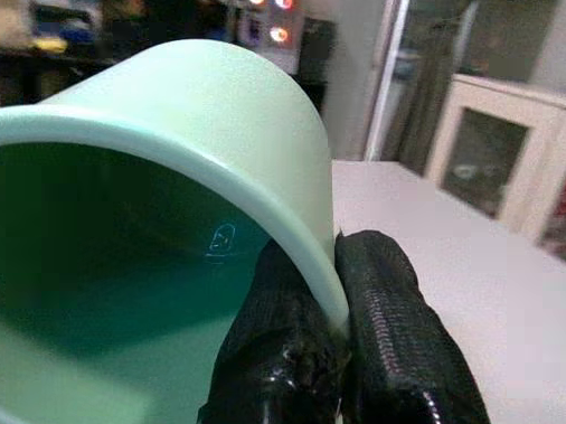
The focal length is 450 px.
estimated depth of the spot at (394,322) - 0.061 m
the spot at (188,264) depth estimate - 0.140 m
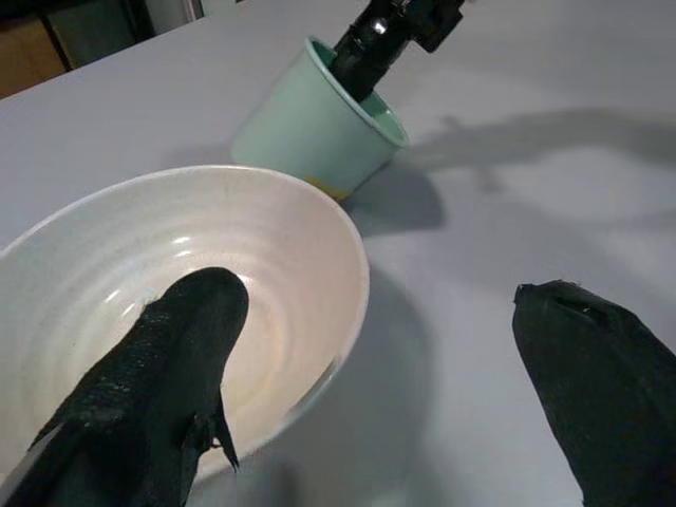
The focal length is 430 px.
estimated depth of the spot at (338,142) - 0.235 m
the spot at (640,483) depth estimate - 0.063 m
